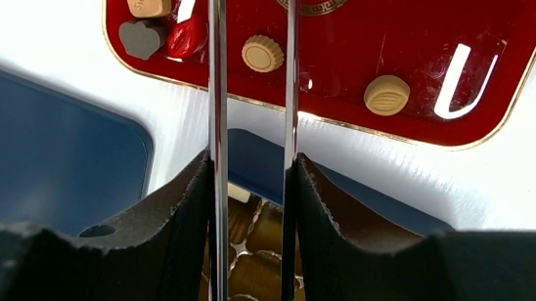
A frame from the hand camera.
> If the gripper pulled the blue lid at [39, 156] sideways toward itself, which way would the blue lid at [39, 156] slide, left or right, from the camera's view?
right
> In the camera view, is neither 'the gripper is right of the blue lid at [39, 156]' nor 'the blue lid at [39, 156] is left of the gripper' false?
yes
